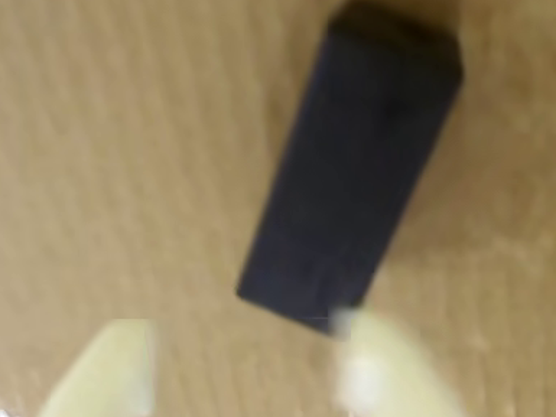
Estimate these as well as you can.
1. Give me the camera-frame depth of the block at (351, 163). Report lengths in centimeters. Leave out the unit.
13.1
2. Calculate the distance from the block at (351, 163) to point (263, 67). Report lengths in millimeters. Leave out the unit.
21
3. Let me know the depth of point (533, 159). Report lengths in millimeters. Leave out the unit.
145
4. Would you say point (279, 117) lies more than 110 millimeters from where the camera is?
yep
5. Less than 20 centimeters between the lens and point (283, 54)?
yep
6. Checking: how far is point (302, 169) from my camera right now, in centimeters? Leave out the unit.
13.2
